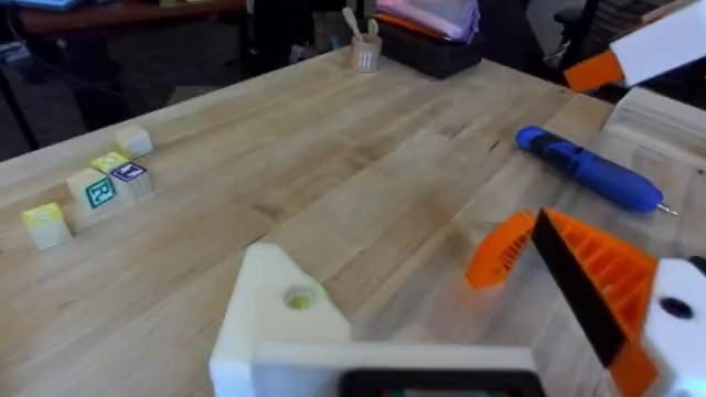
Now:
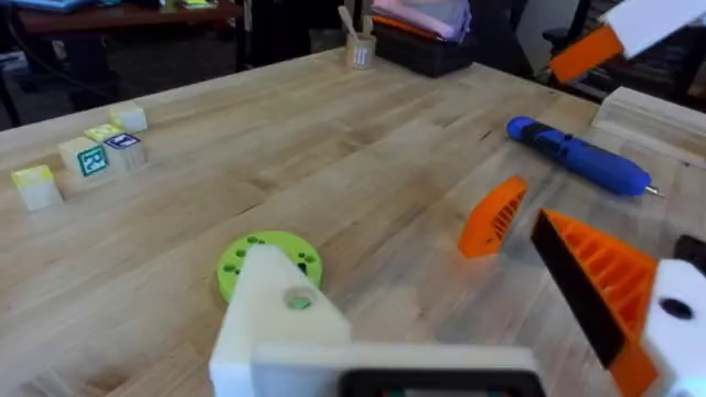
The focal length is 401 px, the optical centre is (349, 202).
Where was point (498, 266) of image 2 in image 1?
[506, 296]
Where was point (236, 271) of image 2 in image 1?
hidden
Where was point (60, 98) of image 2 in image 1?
[64, 90]
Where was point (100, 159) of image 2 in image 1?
[108, 190]
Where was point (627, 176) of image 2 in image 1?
[639, 194]
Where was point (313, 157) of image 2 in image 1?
[320, 177]
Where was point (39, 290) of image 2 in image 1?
[53, 338]
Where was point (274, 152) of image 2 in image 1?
[280, 173]
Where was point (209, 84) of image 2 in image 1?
[212, 96]
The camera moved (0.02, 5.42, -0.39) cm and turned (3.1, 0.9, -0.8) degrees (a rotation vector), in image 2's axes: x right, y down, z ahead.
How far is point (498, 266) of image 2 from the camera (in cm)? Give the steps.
Same point in image 1: (506, 296)
Lens distortion: small
Without the rotation = (506, 296) rotated by (-3.1, -0.9, 0.8) degrees = (499, 321)
Shift in y = 321 - 266 = 55 px
Pixels from centre = 321 - 202 = 119 px
Depth = (focal length * move down - pixels from centre * move ahead) / shift = (401 * 5.42 - 119 * (-0.39)) / 55 = (2173.42 - (-46.41)) / 55 = 2219.83 / 55 = 40.4 cm
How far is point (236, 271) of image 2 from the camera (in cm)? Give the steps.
Same point in image 1: hidden, so can't triangulate
Estimated depth ≈ 33.4 cm
